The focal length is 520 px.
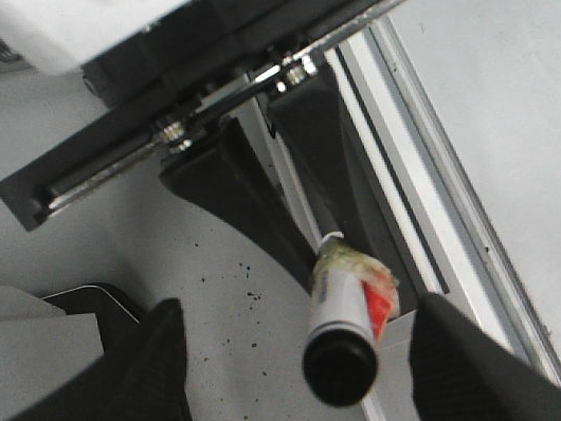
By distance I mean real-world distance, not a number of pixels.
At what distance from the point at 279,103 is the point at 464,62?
0.497 ft

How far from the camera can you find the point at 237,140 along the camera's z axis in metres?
0.17

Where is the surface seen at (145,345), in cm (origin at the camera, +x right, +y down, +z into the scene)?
(-2.3, 2.3, 9.1)

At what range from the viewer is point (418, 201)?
1.126 feet

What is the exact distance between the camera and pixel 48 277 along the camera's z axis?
3.578 feet

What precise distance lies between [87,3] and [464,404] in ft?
0.29

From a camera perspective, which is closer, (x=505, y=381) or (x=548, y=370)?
(x=505, y=381)

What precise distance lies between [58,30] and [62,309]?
0.95 m

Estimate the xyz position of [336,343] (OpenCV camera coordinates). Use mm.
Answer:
(11, 26, 103)

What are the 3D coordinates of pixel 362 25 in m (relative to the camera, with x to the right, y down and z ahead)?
(0.025, -0.056, 0.154)

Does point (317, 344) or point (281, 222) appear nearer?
point (317, 344)

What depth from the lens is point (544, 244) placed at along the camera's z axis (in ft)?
0.79

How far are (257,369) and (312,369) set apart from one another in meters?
1.01

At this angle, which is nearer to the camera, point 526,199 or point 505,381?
point 505,381

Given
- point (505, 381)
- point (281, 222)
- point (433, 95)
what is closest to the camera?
point (505, 381)

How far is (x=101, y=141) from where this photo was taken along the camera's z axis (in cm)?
16.1

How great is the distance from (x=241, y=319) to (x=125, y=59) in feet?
3.28

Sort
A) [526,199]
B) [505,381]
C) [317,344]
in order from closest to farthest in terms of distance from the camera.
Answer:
1. [505,381]
2. [317,344]
3. [526,199]

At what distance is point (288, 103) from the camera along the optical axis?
14.9 cm

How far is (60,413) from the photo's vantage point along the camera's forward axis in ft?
0.24

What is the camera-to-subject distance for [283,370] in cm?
107.4

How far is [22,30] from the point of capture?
0.263ft

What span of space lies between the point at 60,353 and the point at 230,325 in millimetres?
413
